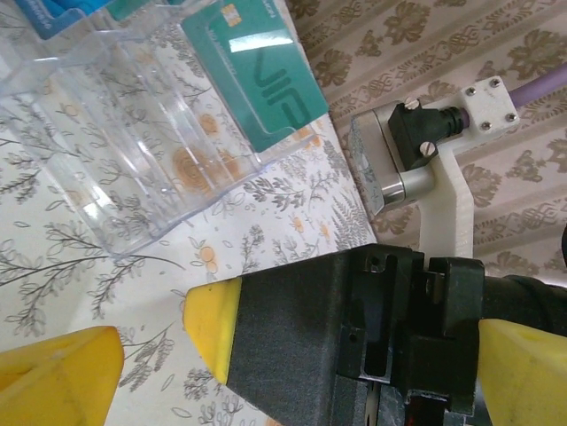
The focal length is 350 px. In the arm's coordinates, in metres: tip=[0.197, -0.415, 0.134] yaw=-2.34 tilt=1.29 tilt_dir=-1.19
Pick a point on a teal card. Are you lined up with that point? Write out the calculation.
Teal card: at (252, 72)
Where the gripper would land, going straight down: (213, 357)
Error right in the image: about 0.003 m
Error up in the image: about 0.159 m
Image right, in the arm's axes = (cos(yaw), sin(yaw)) = (cos(-2.34), sin(-2.34)) = (-0.696, -0.718)
Image up, in the arm's axes = (-sin(yaw), cos(yaw)) = (0.718, -0.696)
Move = error right * image right + error up * image up = 0.003 * (-0.696, -0.718) + 0.159 * (0.718, -0.696) = (0.112, -0.113) m
Target = tip + move = (0.197, -0.415) + (0.112, -0.113) = (0.309, -0.528) m
Length of the move = sqrt(0.112^2 + (-0.113)^2) = 0.159 m
Lined up (within 0.02 m)? 0.159 >= 0.02, so no
